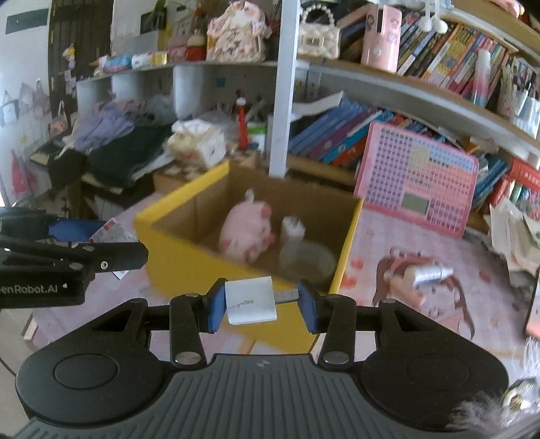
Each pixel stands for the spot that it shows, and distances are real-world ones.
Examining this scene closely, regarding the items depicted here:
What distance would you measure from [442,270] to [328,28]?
22.31 inches

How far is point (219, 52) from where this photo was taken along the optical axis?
541mm

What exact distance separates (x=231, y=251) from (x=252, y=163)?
388 mm

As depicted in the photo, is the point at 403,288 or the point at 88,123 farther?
the point at 88,123

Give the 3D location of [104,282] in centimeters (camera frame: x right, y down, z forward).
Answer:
(-24.1, 8.7, 33.2)

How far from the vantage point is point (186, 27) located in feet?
2.46

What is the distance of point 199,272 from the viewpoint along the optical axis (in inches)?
10.15

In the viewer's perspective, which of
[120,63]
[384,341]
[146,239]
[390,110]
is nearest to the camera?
[384,341]

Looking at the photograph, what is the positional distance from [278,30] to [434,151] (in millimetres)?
509

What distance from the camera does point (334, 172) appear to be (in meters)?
0.64

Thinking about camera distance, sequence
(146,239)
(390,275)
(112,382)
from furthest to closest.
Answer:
1. (390,275)
2. (146,239)
3. (112,382)

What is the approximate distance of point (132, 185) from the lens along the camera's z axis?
1.753ft

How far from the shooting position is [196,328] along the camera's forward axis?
7.2 centimetres

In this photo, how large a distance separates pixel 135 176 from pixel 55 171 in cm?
33.0

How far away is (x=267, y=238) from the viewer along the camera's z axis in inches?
15.70

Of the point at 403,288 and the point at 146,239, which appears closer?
the point at 146,239

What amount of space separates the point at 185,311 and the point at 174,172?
0.52m

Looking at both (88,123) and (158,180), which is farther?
(88,123)

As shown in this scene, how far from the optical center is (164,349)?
261 mm

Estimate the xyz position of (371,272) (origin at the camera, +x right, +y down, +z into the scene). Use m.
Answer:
(0.188, 0.079, 0.397)

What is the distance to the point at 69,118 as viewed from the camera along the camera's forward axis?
1.50m

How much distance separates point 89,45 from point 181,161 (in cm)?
147.3

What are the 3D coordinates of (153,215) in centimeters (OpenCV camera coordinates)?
(-13.4, -1.2, 29.9)
